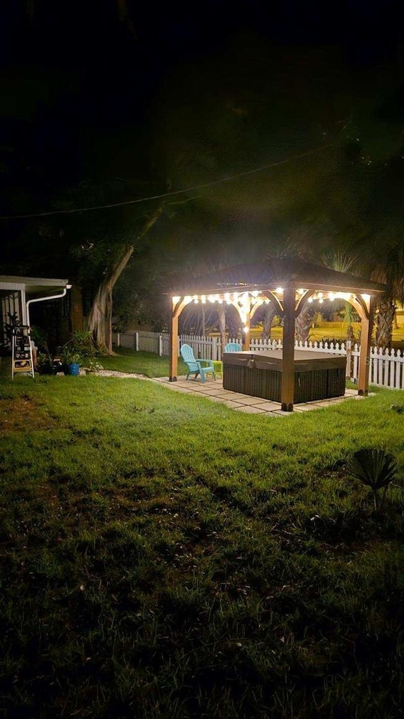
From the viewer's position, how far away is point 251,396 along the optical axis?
9179 mm

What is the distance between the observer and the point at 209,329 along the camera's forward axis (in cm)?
2332

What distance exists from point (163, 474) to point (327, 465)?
6.62ft

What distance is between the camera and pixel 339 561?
2.99 m

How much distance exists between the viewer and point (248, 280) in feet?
27.7

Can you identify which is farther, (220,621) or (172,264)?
(172,264)

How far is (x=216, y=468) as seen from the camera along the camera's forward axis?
477 centimetres

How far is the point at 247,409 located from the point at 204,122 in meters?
11.7

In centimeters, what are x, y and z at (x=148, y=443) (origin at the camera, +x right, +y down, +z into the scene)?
(-78, 122, 568)

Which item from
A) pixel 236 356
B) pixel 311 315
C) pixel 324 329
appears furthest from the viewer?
pixel 324 329

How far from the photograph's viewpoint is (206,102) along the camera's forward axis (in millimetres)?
13335

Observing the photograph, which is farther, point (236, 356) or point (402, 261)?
point (402, 261)

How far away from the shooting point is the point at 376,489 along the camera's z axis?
379cm

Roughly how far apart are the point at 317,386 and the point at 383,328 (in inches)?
279

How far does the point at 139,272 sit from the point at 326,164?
38.5 ft

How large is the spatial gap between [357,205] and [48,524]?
55.9ft

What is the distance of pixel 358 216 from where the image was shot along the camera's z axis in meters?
16.3

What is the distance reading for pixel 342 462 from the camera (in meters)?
4.94

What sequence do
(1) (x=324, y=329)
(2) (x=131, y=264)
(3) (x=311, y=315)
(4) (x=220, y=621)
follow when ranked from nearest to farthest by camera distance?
1. (4) (x=220, y=621)
2. (3) (x=311, y=315)
3. (2) (x=131, y=264)
4. (1) (x=324, y=329)

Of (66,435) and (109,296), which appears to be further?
(109,296)

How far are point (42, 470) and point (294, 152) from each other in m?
14.6

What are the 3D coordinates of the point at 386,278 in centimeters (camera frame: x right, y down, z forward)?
(626, -277, 1333)

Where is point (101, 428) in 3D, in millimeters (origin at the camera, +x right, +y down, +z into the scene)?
(-1653, 1135, 6455)
